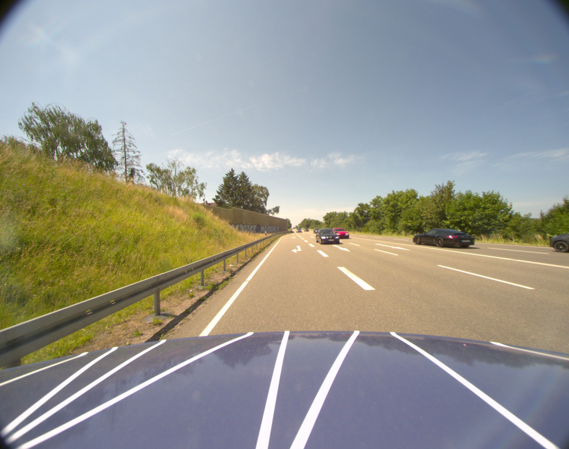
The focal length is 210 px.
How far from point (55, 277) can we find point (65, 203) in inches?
192

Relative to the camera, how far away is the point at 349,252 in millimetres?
13275

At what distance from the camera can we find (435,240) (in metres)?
14.3

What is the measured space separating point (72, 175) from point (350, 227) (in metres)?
70.3

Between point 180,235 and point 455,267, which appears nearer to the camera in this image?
point 455,267

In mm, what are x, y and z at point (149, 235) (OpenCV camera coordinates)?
(-6312, 518, 9724)

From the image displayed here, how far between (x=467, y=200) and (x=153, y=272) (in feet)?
105

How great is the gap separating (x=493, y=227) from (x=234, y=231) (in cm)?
2874

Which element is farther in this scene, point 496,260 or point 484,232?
point 484,232

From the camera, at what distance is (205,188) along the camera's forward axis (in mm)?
41556

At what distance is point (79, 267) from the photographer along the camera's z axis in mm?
5911

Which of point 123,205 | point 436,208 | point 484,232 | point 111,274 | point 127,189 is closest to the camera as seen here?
point 111,274

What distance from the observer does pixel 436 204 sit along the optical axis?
2729 cm

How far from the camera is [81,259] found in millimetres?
5944

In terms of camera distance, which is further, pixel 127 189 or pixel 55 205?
pixel 127 189

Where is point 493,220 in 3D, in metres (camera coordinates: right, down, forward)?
(22.90, -0.48, 22.25)

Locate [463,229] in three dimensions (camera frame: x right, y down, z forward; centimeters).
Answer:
(2134, 64, 2424)

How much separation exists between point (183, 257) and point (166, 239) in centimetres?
215

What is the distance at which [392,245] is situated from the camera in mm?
17050

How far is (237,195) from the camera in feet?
178

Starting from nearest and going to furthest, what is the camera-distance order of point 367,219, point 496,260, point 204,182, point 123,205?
point 496,260 < point 123,205 < point 204,182 < point 367,219

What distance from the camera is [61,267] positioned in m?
5.17

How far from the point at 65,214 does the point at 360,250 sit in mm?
14689
